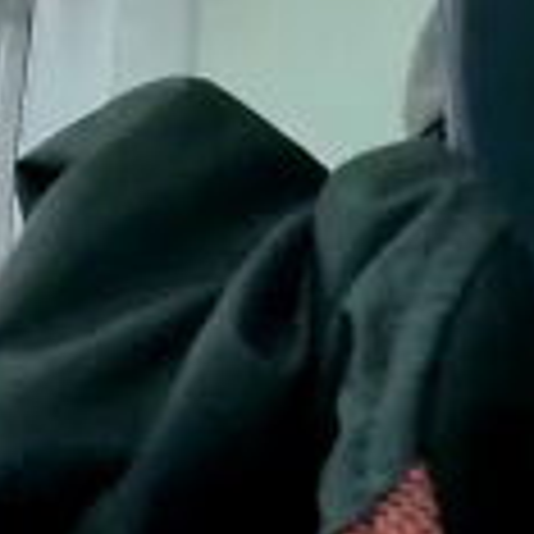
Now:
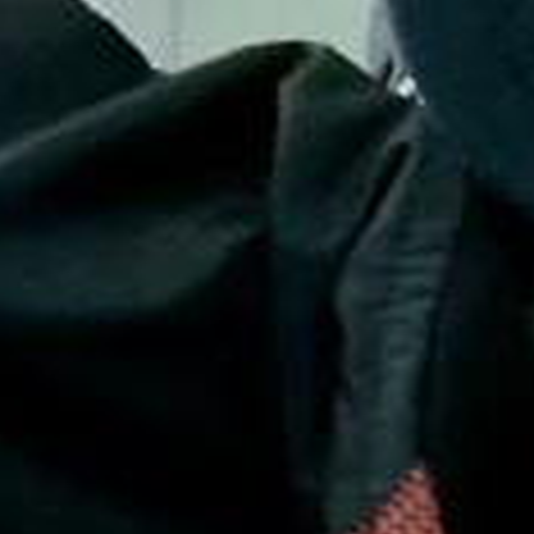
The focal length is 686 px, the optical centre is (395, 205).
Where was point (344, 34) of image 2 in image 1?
[361, 65]
